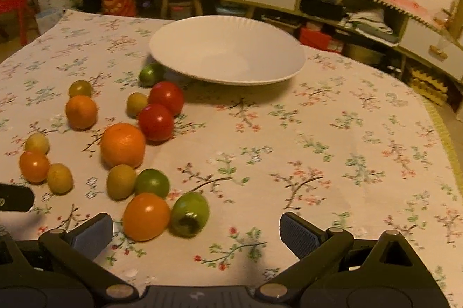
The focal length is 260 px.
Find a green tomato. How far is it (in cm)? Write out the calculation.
Pixel: (190, 213)
Edges: (186, 238), (193, 192)
Size in the image = √((193 − 186)² + (238 − 192)²) = 47 px
Real size ≈ 3.4 cm
Distance = focal length × real size ÷ size in the image = 260 × 3.4 ÷ 47 = 18.8 cm
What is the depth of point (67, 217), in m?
0.197
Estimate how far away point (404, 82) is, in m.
1.001
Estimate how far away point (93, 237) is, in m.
0.106
